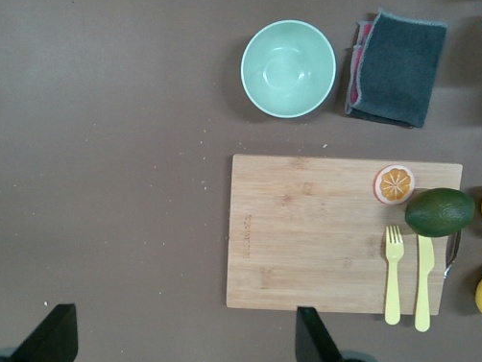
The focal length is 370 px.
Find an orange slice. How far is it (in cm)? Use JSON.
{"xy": [395, 182], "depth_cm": 52.3}
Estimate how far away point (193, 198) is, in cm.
55.4
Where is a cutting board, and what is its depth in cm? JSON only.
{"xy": [309, 219], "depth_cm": 54.1}
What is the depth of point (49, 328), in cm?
12.7
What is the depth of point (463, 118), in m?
0.520
